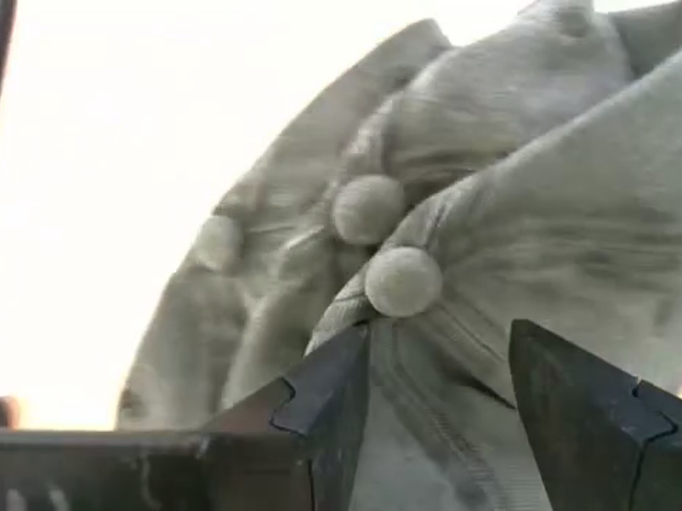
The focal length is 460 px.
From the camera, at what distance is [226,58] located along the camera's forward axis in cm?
41.0

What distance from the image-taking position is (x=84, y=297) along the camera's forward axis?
0.449 metres

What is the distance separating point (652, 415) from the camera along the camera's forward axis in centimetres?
5.8

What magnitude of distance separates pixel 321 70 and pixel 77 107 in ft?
0.921

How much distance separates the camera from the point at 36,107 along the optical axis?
0.520 m

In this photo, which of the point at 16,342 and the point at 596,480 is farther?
the point at 16,342

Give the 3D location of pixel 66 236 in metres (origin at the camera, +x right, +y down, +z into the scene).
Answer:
(-0.266, -0.018, 0.472)

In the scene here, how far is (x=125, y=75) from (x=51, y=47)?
0.418ft

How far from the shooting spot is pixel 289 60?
380 millimetres

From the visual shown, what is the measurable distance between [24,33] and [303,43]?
372mm

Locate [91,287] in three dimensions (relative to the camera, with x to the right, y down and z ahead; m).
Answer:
(-0.229, 0.030, 0.447)

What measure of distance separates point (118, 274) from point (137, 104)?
0.530 feet

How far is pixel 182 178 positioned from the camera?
415 mm

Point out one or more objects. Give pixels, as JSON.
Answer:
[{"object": "grey-green hat", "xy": [523, 213]}]

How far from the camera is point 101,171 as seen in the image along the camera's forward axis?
1.516 ft

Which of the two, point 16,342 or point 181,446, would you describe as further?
point 16,342

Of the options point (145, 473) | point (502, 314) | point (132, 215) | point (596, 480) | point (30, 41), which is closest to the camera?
point (145, 473)

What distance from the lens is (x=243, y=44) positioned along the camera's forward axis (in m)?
0.404
